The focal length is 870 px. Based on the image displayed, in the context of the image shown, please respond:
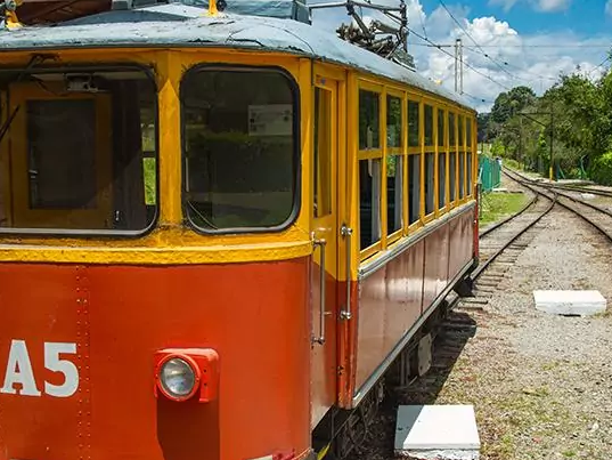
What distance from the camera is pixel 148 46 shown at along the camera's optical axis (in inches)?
136

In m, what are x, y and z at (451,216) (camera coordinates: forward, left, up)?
(8.17, -1.38, 0.13)

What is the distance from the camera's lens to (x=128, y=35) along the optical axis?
347 centimetres

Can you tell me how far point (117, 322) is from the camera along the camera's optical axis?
3614 millimetres

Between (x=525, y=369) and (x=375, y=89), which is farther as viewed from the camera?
(x=525, y=369)

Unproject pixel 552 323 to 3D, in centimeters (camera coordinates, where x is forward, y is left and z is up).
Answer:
(1054, -301, -114)

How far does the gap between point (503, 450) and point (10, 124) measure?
4.08 metres

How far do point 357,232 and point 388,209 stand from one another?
1.33 meters

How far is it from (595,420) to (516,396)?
82cm

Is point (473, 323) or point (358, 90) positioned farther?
point (473, 323)

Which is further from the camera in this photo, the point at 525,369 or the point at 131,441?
the point at 525,369

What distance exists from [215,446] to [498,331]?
274 inches

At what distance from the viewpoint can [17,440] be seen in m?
3.76

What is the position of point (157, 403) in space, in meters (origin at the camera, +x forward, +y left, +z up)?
(3.63, 0.62, -0.72)

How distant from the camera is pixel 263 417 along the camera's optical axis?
3734mm

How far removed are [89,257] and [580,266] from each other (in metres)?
13.1

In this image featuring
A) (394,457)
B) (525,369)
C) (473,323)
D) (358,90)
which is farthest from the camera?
(473,323)

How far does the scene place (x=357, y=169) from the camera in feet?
15.0

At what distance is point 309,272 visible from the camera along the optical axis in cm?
387

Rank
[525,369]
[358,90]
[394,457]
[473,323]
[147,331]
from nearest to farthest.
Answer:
[147,331]
[358,90]
[394,457]
[525,369]
[473,323]

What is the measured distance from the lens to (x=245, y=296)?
3643 mm

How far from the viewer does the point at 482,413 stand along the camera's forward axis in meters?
7.03

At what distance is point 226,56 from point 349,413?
2.29m
